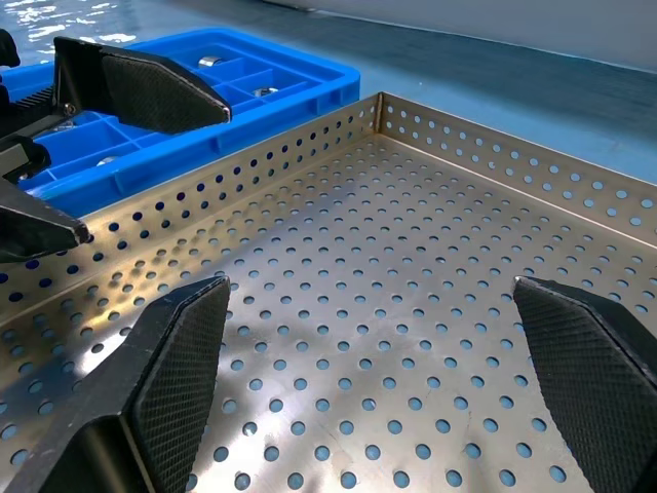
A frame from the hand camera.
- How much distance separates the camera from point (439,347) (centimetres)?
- 21.0 cm
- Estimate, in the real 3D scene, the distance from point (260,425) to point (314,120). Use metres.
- 0.236 m
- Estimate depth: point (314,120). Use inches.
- 12.9 in
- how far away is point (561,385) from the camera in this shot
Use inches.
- 3.2 in
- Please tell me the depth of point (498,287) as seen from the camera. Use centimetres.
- 24.2 cm
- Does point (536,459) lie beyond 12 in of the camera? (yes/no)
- no
